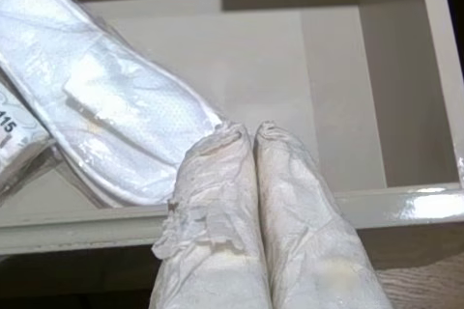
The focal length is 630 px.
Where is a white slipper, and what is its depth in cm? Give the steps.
Location: (124, 116)
Opposite edges: (52, 134), (122, 40)
Size in the image = sqrt((122 - 52)^2 + (134 - 40)^2) = 117 px
True size ≈ 9.7 cm
Depth = focal length * true size / size in the image = 630 * 9.7 / 117 = 52.2 cm
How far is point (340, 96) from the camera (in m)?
0.55
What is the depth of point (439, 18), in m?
0.40
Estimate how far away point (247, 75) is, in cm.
55.3
